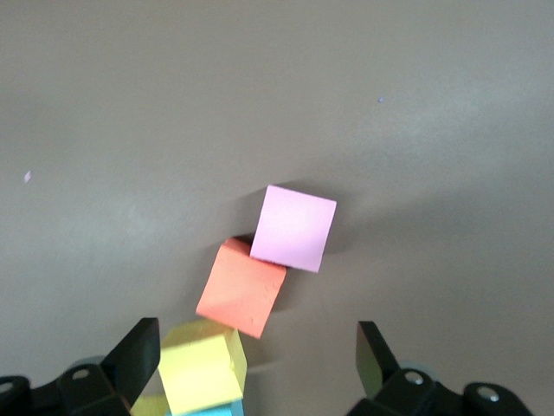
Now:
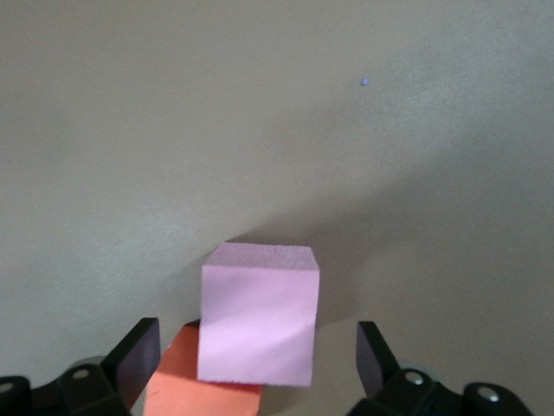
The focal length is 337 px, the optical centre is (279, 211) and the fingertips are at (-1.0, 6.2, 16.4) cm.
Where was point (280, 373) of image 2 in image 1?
[299, 259]
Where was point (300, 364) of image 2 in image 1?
[313, 256]
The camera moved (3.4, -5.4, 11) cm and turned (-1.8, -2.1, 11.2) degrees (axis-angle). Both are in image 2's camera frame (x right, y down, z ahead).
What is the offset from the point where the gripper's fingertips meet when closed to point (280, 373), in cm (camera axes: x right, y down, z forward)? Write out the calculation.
Match in image 1: (299, 259)
Lens distortion: small
With the camera's turn undone = (299, 259) rotated by (1.8, 2.1, -11.2) degrees = (319, 242)
Parallax in y = 242 - 373 = -131 px
Pixels from centre = 242 - 211 = 31 px
Depth = (focal length · move down - pixels from centre · move ahead) / parallax = (337 · (-5.4) - 31 · 11) / (-131) = (-1819.8 - 341) / (-131) = -2160.8 / (-131) = 16.5 cm
Right of the camera = (x - centre x) · depth / focal length = (280 - 279) · 16.5 / 337 = 0.0 cm
Down from the camera = (y - centre y) · depth / focal length = (373 - 211) · 16.5 / 337 = 7.9 cm
From the fingertips = (right, down, depth) - fingertips = (0.0, 7.9, 16.5) - (-1.0, 6.2, 16.4) = (1.0, 1.7, 0.1) cm
Between the fingers? maybe
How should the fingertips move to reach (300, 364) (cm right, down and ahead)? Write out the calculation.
Match in image 1: (313, 256)
Lens distortion: small
With the camera's turn undone = (313, 256) rotated by (1.8, 2.1, -11.2) degrees = (332, 237)
Parallax in y = 237 - 364 = -127 px
Pixels from centre = 237 - 211 = 26 px
Depth = (focal length · move down - pixels from centre · move ahead) / parallax = (337 · (-5.4) - 26 · 11) / (-127) = (-1819.8 - 286) / (-127) = -2105.8 / (-127) = 16.6 cm
Right of the camera = (x - centre x) · depth / focal length = (300 - 279) · 16.6 / 337 = 1.0 cm
Down from the camera = (y - centre y) · depth / focal length = (364 - 211) · 16.6 / 337 = 7.5 cm
From the fingertips = (right, down, depth) - fingertips = (1.0, 7.5, 16.6) - (-1.0, 6.2, 16.4) = (2.0, 1.3, 0.2) cm
Between the fingers? maybe
